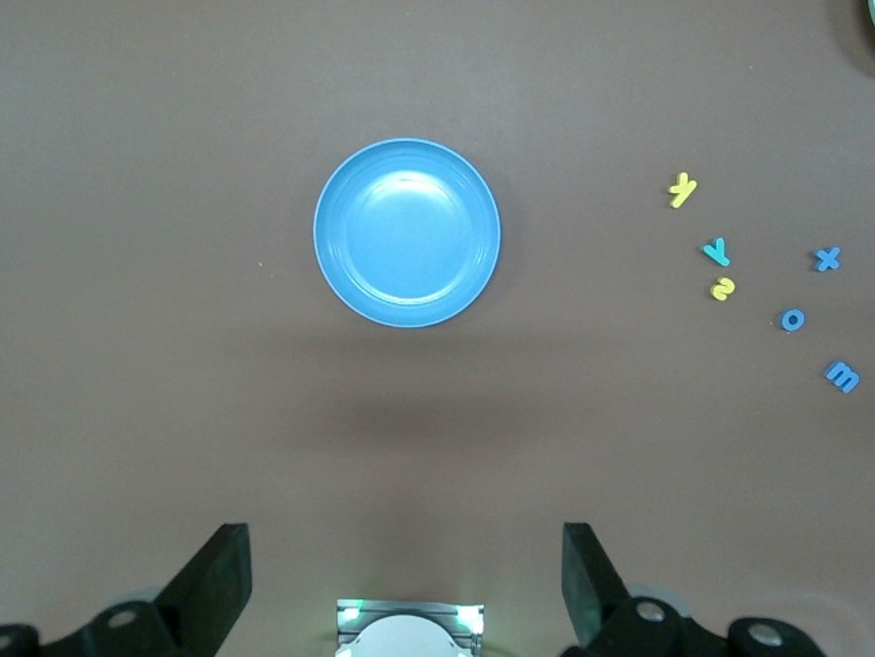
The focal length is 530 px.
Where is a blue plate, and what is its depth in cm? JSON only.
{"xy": [405, 225], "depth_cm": 57.3}
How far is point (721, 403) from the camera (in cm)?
63.1
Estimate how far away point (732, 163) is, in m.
0.564
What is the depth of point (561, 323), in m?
0.607
